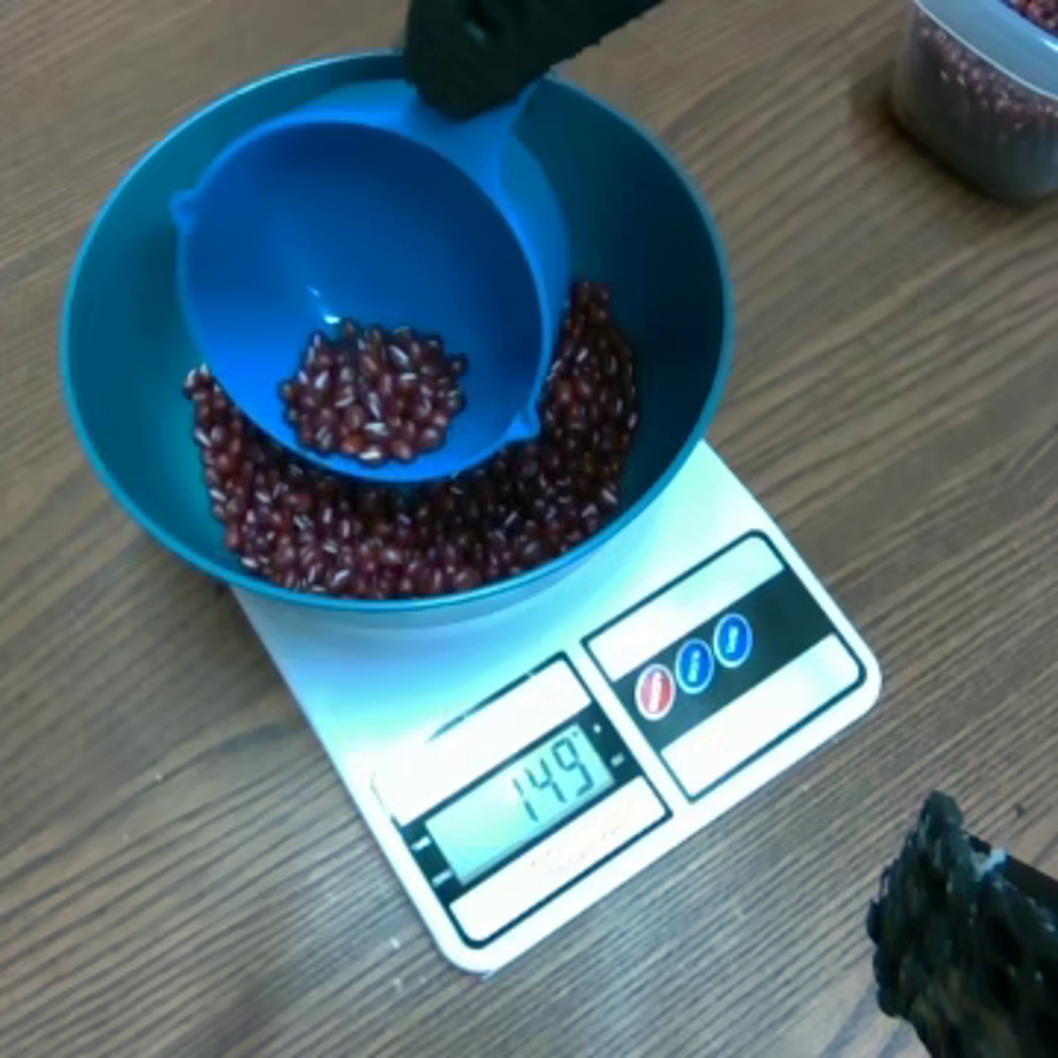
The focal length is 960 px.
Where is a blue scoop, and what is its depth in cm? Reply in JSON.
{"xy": [371, 216], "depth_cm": 20.1}
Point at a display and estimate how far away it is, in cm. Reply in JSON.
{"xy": [553, 780], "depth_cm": 27.2}
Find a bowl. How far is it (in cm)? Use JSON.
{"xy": [645, 239], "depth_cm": 27.1}
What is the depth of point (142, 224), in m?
0.262
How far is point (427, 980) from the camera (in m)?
0.267
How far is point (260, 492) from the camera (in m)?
0.277
